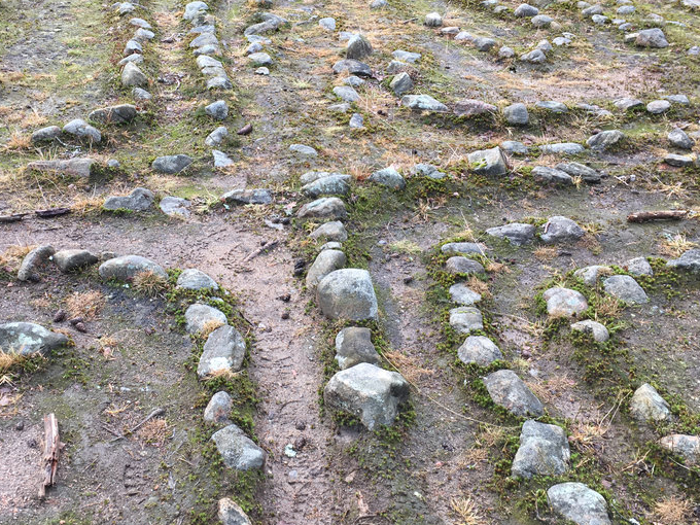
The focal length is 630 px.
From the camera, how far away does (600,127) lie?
300 inches

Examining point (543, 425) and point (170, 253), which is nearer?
point (543, 425)

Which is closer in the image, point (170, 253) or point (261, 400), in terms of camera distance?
point (261, 400)

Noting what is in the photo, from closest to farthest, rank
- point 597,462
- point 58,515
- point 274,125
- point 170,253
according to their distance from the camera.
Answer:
point 58,515 < point 597,462 < point 170,253 < point 274,125

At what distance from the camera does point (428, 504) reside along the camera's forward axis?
367cm

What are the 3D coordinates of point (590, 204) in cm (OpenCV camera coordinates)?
(233, -58, 640)

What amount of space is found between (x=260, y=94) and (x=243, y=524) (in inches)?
222

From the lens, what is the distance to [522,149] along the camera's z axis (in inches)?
274

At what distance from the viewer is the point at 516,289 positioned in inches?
208

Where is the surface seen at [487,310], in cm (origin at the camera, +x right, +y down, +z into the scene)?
(105, 37, 505)

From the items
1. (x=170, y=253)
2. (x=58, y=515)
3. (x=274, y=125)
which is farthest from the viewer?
(x=274, y=125)

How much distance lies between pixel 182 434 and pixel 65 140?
13.4ft

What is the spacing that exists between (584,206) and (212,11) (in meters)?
6.52

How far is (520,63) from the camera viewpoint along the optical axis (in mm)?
9092

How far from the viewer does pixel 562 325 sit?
192 inches

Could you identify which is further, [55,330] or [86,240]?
[86,240]

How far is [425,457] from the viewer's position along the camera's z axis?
12.9 ft

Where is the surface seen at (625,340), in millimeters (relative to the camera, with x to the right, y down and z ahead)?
(1968, 554, 4784)

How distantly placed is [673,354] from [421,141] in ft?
11.2

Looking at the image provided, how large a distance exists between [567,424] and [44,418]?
3275 millimetres

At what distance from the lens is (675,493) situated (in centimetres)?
384

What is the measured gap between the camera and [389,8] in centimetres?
1052

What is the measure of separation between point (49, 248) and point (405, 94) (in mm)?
4761
